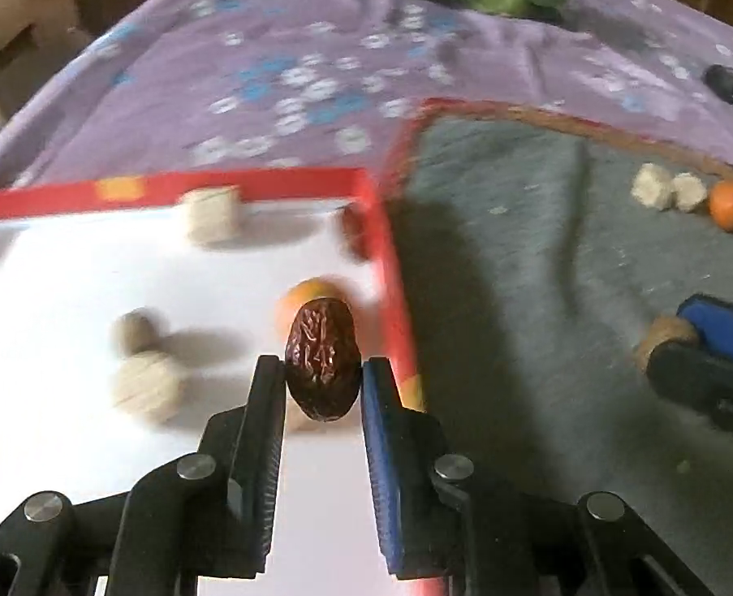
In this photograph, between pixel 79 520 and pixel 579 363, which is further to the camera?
pixel 579 363

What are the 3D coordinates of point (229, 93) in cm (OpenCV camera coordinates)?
(-9.9, -14.9, 33.4)

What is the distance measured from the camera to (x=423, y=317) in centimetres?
22.9

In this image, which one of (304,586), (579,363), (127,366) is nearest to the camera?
(304,586)

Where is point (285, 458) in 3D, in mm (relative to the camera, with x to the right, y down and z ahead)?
(-30, 61, 180)

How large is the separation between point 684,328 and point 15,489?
0.25 m

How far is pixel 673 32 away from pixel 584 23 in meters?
0.17

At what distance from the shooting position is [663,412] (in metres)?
0.21

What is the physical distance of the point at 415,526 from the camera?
0.07 metres

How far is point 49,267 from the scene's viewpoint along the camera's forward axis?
0.745ft

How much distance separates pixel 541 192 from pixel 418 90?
0.13 metres

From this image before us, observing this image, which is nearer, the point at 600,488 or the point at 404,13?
the point at 600,488

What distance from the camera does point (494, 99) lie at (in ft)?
1.13

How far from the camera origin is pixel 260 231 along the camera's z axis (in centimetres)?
25.1

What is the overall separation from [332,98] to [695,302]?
277mm

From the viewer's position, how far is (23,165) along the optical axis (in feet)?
0.91

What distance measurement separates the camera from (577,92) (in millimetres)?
366

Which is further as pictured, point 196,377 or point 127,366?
point 196,377

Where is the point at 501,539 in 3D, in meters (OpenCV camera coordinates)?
(0.020, 0.036, 0.066)

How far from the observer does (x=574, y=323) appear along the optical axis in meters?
0.23

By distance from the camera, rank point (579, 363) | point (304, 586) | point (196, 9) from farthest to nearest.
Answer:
point (196, 9), point (579, 363), point (304, 586)

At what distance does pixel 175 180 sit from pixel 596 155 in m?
0.27

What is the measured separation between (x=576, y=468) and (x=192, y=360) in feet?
0.56
